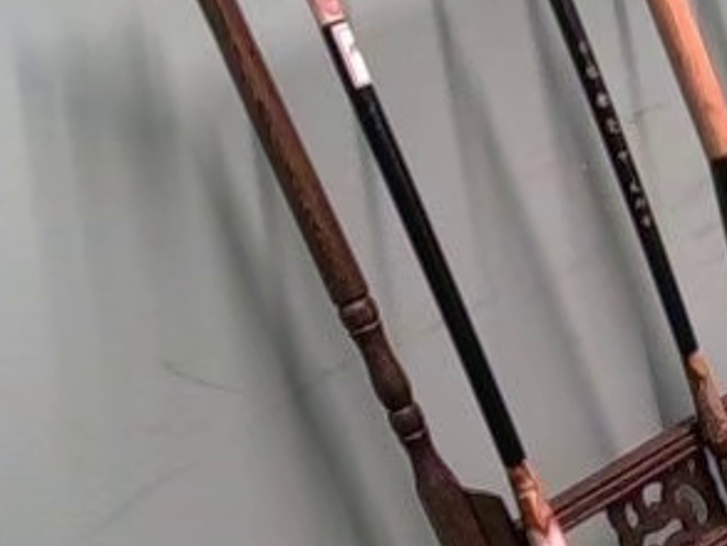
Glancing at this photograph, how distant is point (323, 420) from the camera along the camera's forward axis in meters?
0.377

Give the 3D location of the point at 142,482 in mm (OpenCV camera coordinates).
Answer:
(-80, 77, 366)

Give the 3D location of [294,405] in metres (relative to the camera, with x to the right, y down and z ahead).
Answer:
(-0.026, 0.050, 0.374)

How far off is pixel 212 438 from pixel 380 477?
0.067m

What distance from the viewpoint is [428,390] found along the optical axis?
0.392 m

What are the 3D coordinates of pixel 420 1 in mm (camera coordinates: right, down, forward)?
(22, -99, 364)

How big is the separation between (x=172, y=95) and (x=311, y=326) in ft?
0.314

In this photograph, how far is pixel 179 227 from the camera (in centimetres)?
35.9

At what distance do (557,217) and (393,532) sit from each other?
0.465 feet

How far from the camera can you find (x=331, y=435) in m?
0.379

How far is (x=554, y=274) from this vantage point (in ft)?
1.274

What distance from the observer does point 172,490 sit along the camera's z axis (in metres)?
0.368

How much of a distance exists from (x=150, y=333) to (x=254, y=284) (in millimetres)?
41

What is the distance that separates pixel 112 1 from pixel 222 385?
5.45 inches

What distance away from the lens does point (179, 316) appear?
36.2 cm

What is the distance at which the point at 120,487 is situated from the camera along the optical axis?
14.35 inches

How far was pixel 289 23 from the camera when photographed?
1.208 feet

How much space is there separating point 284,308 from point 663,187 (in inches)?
6.59
